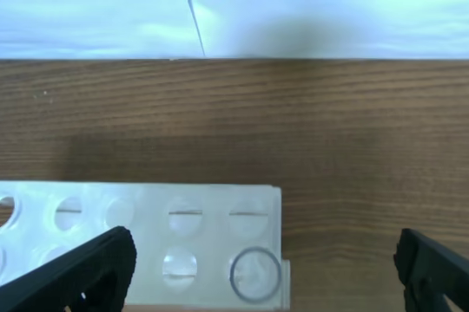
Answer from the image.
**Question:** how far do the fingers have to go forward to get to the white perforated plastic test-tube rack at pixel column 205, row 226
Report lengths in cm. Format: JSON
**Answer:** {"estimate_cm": 3}

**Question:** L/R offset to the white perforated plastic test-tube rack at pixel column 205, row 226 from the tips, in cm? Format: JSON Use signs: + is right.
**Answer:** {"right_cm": -3}

